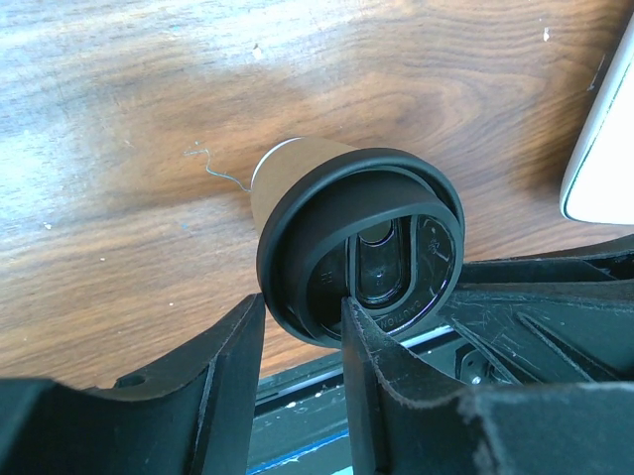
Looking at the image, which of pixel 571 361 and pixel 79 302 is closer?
pixel 571 361

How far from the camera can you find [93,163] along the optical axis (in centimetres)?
19.2

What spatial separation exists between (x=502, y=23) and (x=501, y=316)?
0.603 feet

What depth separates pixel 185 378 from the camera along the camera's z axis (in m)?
0.074

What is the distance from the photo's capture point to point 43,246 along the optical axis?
20.1 cm

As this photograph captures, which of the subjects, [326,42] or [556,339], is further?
[326,42]

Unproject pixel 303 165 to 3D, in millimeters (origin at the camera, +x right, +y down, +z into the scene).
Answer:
(-6, -30, 159)

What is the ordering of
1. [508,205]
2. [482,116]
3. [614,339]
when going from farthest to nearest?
[508,205], [482,116], [614,339]

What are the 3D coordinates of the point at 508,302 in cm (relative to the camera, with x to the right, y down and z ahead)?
(7.7, 2.6, 15.3)

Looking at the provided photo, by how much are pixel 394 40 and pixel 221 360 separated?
0.200 meters

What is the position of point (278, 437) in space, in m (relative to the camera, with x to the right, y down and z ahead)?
(-0.033, 0.171, 0.327)

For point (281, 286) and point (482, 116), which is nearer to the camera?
point (281, 286)

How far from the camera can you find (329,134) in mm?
227

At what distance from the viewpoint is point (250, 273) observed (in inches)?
9.83

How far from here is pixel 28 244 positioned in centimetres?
19.8

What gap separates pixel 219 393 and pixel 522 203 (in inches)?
11.75

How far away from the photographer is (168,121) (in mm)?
195

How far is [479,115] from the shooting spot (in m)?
0.255

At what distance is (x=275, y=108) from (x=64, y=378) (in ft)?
0.680

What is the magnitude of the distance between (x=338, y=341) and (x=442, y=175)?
0.078 m

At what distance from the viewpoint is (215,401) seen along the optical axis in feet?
0.250

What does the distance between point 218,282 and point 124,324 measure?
0.202ft

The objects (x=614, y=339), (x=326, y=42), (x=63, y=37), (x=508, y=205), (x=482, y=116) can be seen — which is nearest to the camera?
(x=614, y=339)
